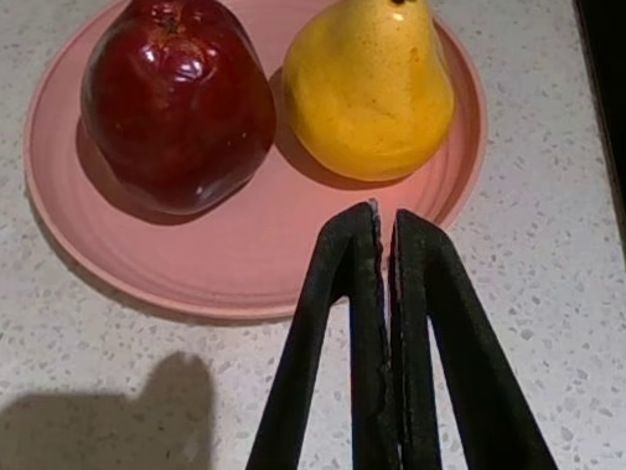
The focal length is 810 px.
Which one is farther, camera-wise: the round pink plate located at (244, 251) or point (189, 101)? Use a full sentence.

Given the round pink plate located at (244, 251) and point (189, 101), the farther one from the lens is the round pink plate located at (244, 251).

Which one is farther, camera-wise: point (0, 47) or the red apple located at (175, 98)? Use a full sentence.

Given point (0, 47) and the red apple located at (175, 98), the farther one from the lens is point (0, 47).

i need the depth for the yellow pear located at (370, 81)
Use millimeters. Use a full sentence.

The camera is separated from the yellow pear located at (370, 81) by 317 mm.

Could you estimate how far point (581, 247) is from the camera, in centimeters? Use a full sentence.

In this image, the depth of point (581, 247) is roughly 32.9 cm.

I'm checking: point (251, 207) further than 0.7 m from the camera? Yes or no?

no

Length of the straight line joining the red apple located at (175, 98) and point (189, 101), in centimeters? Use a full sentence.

The red apple located at (175, 98) and point (189, 101) are 0.5 cm apart.

